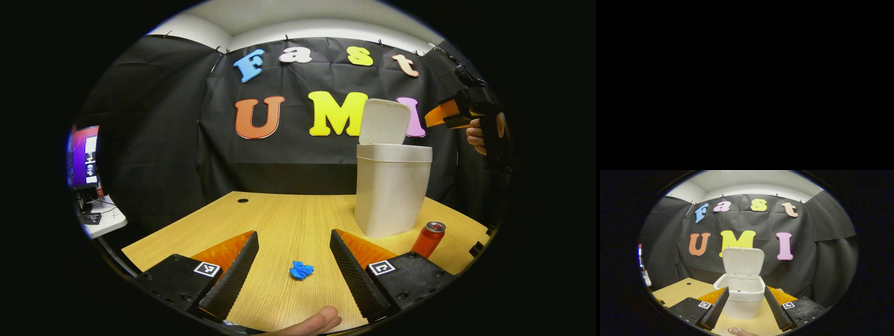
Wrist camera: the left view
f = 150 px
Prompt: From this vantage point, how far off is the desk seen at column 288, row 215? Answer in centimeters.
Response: 52.7 cm.

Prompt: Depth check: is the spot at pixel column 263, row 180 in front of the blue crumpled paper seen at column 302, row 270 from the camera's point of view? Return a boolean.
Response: False

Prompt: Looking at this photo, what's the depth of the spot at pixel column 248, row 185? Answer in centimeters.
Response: 81.4 cm.

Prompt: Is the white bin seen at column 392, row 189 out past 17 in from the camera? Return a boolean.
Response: False

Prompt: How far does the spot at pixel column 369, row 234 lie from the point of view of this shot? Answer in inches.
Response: 13.6 in.

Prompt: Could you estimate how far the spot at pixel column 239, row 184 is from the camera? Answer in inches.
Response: 32.5 in.

